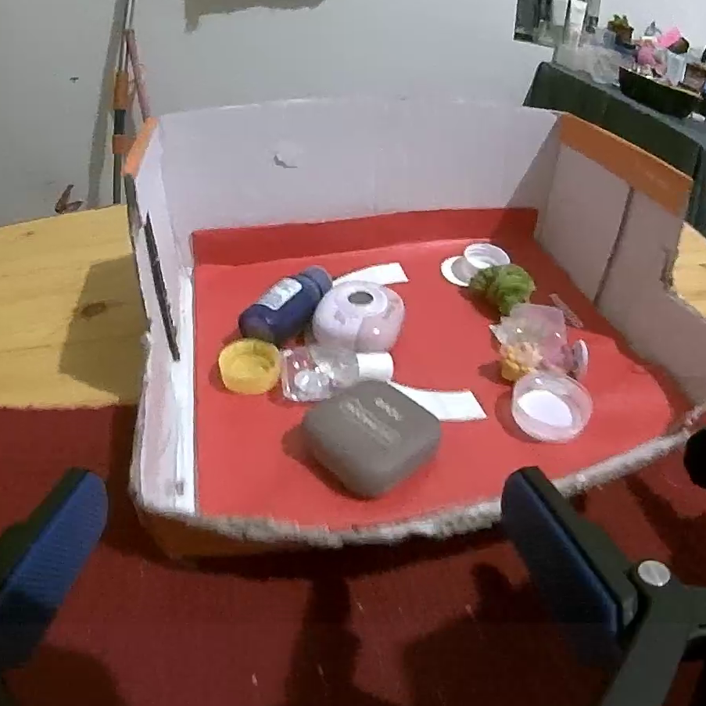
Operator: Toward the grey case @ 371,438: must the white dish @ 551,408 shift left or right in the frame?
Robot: left
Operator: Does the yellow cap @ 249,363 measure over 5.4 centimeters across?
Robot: nope
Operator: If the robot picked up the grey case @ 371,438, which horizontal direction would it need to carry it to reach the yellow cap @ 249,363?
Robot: left
